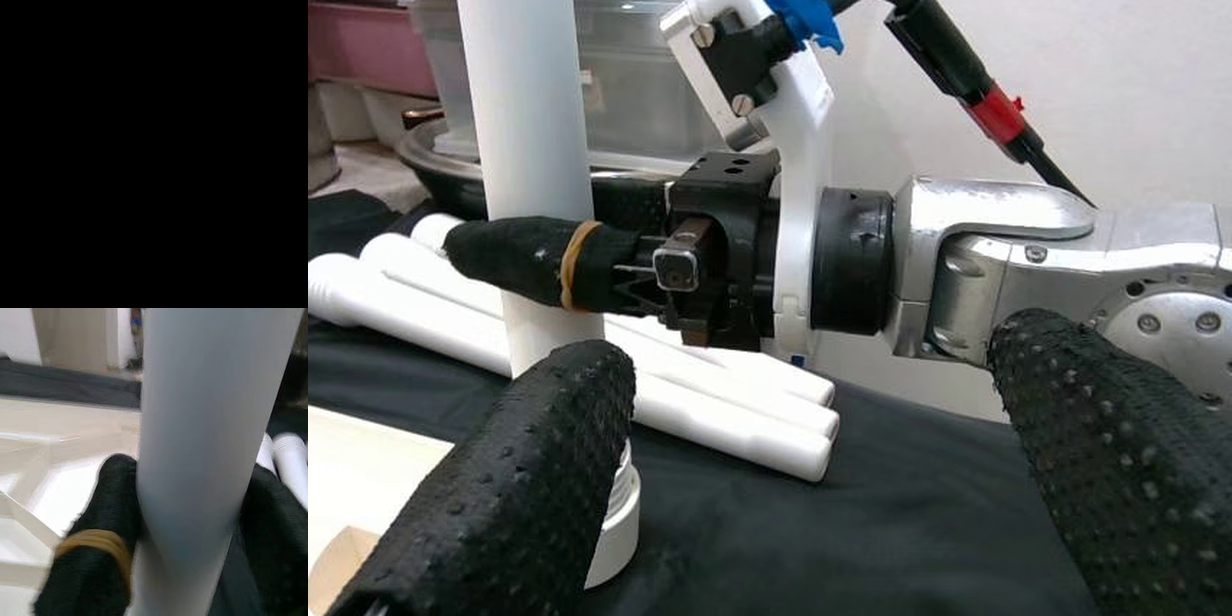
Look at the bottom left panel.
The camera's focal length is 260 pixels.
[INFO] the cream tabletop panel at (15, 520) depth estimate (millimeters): 257
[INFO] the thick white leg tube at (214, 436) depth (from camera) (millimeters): 58
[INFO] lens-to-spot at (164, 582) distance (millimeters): 81
